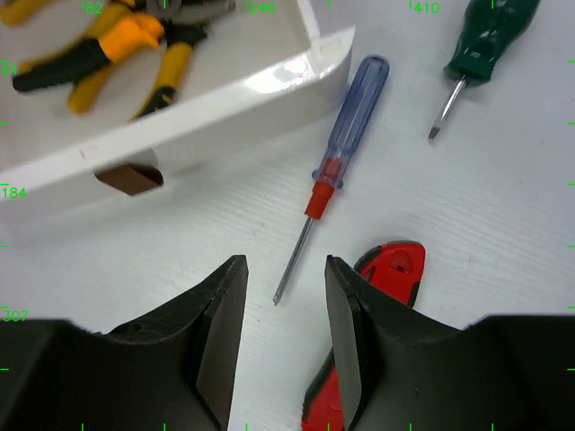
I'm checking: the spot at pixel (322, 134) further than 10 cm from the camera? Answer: Yes.
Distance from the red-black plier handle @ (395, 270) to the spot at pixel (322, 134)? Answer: 9.5 cm
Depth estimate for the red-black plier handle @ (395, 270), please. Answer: About 20.6 cm from the camera.
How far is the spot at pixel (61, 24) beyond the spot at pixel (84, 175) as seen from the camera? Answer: Looks like 6.3 cm.
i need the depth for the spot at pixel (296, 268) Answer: About 23.3 cm from the camera.
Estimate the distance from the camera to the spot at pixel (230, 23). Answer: 23.0 cm, roughly.
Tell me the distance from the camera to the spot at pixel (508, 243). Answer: Roughly 21.4 cm from the viewpoint.
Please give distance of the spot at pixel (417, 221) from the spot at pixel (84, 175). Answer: It's about 19.0 cm.
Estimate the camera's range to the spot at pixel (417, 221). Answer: Roughly 22.0 cm from the viewpoint.
